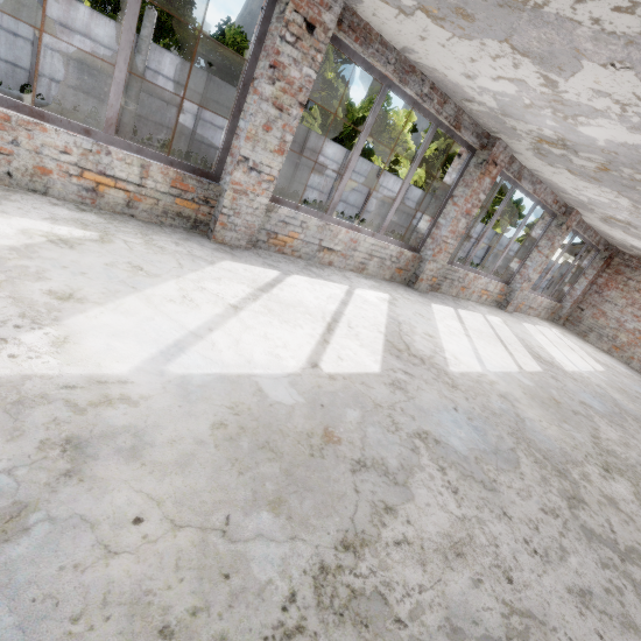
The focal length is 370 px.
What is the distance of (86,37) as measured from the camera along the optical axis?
14.2 m

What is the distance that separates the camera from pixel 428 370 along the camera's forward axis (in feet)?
14.2

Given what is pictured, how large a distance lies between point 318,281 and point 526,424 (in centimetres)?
325

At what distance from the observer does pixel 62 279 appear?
283 centimetres

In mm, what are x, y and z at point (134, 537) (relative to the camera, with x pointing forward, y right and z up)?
(1490, -733, -861)

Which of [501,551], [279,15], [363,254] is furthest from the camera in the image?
[363,254]

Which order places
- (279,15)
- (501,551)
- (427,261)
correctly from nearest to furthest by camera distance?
1. (501,551)
2. (279,15)
3. (427,261)

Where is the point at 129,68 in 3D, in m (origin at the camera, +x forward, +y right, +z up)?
(15.27, -7.63, 10.13)

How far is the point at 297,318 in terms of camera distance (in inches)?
158

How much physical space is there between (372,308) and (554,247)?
25.1 ft

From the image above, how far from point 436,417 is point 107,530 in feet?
8.89

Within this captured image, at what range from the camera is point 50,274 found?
2818mm

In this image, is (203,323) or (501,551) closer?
(501,551)

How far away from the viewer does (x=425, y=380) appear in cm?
404

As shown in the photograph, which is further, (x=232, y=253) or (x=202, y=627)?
(x=232, y=253)

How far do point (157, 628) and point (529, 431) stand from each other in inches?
156

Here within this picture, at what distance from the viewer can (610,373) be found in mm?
9397

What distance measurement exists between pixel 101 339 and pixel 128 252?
5.13ft

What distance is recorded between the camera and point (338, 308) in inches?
192

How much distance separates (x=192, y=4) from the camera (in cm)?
1874

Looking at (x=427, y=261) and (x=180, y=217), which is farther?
(x=427, y=261)

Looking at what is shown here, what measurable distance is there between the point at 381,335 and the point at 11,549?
3.90 m

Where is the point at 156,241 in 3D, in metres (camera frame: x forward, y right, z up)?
(4.22, -1.82, 0.88)
